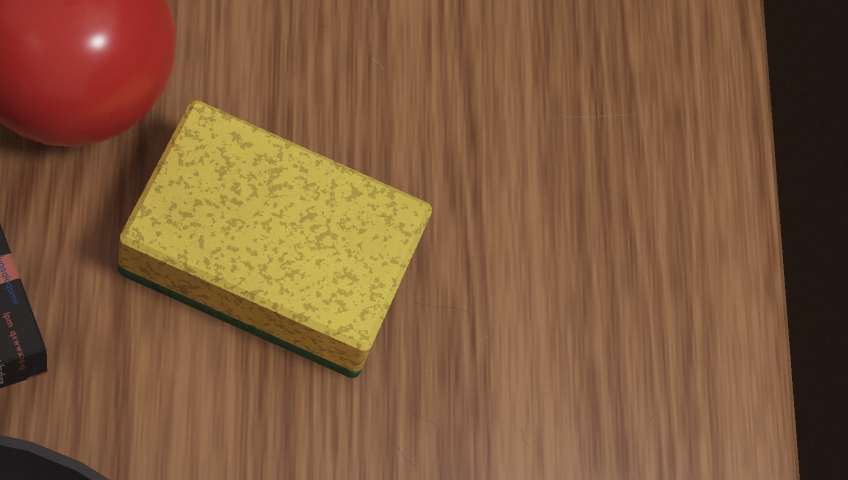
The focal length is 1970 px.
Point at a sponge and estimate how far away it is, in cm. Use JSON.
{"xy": [272, 238], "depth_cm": 62.9}
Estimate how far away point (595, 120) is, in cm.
70.0
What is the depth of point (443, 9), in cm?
70.7
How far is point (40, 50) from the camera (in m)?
0.61
